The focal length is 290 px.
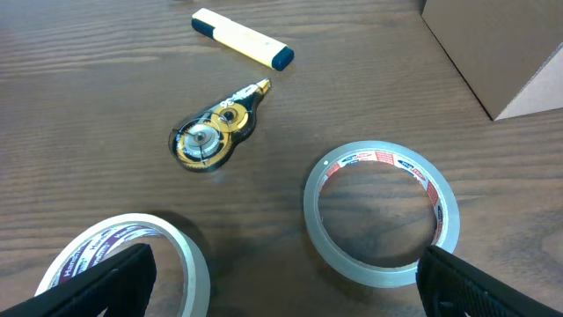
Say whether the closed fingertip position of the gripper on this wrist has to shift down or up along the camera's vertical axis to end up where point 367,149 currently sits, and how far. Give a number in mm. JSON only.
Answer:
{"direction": "up", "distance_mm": 40}

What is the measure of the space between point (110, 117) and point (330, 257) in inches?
8.54

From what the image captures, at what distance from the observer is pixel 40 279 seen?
183 millimetres

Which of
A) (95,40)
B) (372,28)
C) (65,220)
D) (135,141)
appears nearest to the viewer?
(65,220)

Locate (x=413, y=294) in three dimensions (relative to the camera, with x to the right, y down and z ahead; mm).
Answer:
(74, 77, 162)

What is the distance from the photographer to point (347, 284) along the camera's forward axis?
0.548 feet

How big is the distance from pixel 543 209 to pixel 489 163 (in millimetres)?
40

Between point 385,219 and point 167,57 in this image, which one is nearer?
point 385,219

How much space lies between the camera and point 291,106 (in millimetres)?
237

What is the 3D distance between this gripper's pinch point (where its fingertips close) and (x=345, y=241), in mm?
95

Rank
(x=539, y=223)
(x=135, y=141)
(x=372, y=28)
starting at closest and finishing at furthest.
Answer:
1. (x=539, y=223)
2. (x=135, y=141)
3. (x=372, y=28)

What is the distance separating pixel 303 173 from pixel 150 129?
0.437 feet

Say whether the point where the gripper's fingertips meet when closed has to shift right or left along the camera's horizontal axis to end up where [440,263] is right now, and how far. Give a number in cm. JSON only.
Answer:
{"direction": "right", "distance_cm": 4.6}

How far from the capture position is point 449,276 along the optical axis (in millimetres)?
77

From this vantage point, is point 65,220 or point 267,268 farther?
point 65,220

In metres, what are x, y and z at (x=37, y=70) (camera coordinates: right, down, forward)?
(-0.251, -0.089, 0.288)

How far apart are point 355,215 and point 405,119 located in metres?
0.089

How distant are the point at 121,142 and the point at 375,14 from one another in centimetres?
26.7

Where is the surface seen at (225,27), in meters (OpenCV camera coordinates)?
(-0.056, -0.126, 0.274)

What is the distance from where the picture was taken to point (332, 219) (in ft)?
0.614

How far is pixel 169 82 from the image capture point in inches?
10.37

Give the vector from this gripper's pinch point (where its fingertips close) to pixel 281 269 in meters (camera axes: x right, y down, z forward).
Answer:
(0.000, 0.034, 0.079)

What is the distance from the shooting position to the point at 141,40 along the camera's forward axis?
29.9cm

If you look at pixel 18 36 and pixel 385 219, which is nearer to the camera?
pixel 385 219

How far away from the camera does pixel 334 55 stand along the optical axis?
0.862 feet

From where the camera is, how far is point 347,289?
166 mm

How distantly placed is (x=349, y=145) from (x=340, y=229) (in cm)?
5.9
